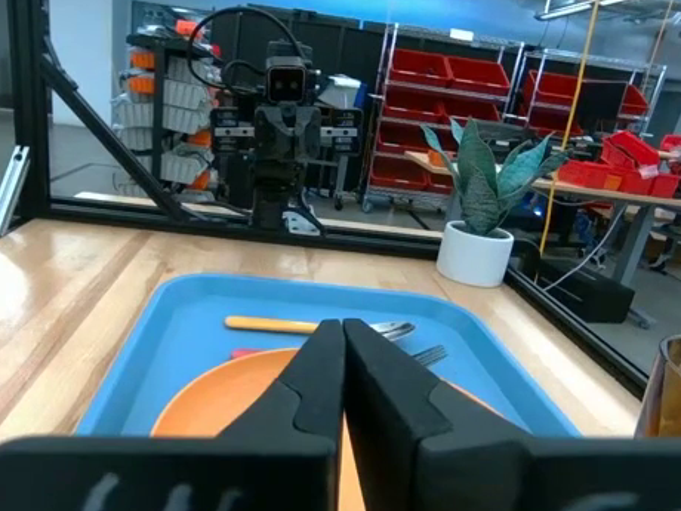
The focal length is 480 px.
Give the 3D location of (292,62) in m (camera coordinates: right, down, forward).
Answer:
(-0.058, -0.228, 0.566)

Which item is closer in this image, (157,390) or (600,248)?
(157,390)

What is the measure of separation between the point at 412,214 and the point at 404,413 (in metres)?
4.268

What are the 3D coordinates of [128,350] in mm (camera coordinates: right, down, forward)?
(-162, 72, 351)

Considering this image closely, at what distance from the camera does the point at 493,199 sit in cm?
64.9

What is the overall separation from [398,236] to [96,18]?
13.965ft

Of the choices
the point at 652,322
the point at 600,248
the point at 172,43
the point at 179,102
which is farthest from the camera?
the point at 600,248

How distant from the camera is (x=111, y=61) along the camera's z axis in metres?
3.981

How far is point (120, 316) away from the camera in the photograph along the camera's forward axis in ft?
1.455

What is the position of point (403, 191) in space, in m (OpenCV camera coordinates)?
(0.523, -0.541, 4.173)

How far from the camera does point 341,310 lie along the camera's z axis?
1.762ft

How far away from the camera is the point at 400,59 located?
3.606 m

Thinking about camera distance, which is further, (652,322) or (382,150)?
(382,150)

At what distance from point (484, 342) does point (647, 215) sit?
2.860 metres

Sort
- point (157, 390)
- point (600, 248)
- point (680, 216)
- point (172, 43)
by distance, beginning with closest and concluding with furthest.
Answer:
1. point (157, 390)
2. point (172, 43)
3. point (600, 248)
4. point (680, 216)

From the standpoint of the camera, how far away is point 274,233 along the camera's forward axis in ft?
2.360

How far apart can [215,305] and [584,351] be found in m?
0.398

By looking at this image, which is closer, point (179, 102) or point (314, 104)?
point (314, 104)

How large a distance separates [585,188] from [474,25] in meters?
2.744

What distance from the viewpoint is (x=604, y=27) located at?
489.9 centimetres

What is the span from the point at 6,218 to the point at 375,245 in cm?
51.7

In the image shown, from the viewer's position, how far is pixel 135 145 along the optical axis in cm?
241.9

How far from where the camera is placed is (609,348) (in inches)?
20.71
